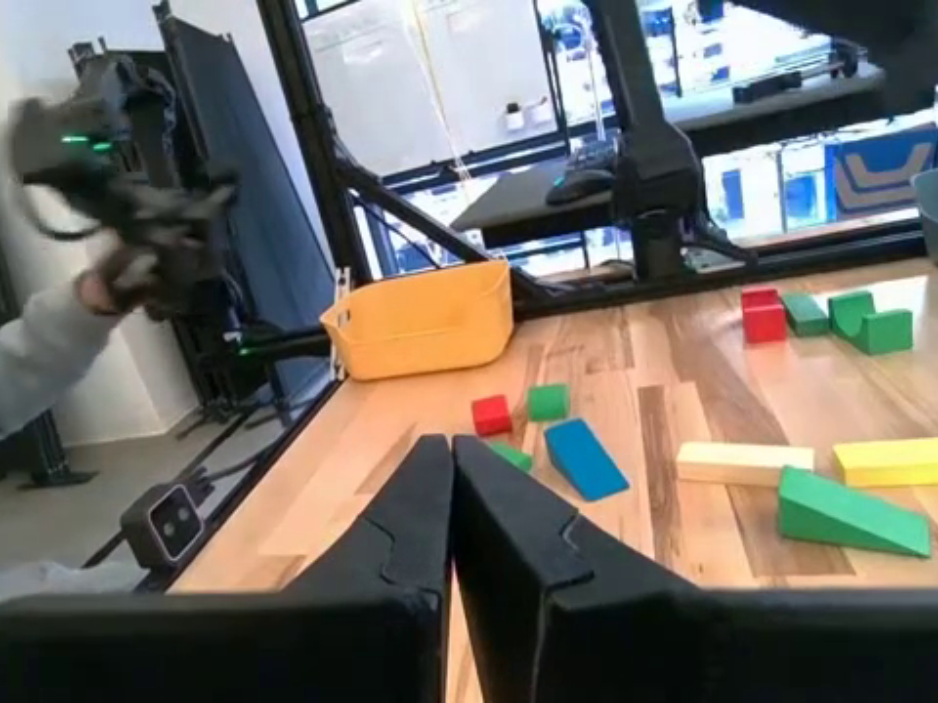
Would the NumPy slice img[:, img.shape[1] // 2:] include the green block near [833, 514]?
yes

Suppose another picture is butted against this photo's left edge. Is the green block near [833, 514] nearer that shared border than the opposite edge?
no

If I poke the narrow yellow wooden bar block near [716, 461] on its right side, will it slide toward the centre of the photo?
yes

